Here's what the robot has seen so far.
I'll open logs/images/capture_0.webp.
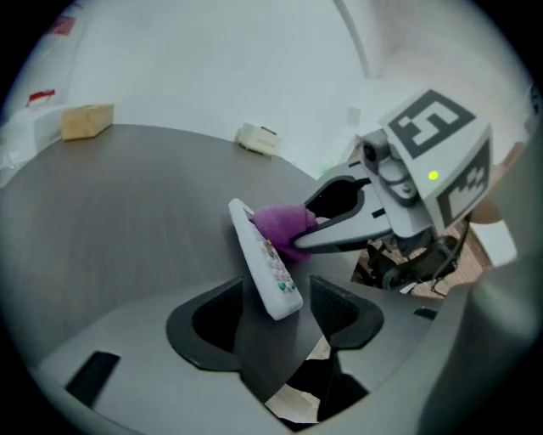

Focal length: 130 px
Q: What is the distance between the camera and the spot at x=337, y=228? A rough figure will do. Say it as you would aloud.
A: ten centimetres
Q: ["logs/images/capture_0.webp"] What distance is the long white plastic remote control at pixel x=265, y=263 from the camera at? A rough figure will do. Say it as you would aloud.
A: ten centimetres
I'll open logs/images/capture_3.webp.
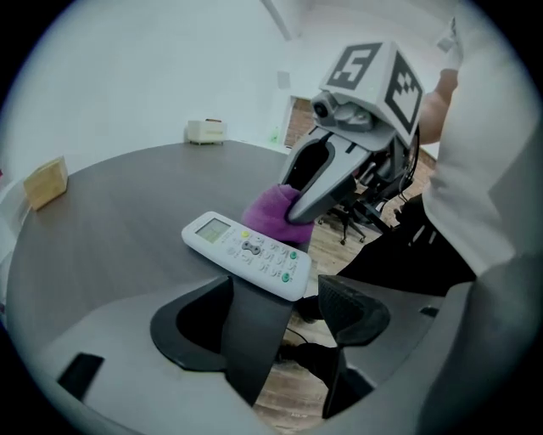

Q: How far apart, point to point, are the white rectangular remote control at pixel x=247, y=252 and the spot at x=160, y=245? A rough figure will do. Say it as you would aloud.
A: ten centimetres
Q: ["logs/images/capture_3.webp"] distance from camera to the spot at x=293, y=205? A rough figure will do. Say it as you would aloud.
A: twelve centimetres
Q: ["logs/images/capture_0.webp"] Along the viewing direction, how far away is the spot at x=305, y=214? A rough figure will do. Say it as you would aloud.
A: thirteen centimetres
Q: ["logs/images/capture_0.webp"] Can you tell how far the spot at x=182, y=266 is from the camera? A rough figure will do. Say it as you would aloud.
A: nine centimetres
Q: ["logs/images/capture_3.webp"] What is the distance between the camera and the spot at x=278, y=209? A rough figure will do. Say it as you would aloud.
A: twelve centimetres
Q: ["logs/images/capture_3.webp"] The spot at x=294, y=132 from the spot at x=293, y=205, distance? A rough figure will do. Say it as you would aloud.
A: one hundred ninety-two centimetres
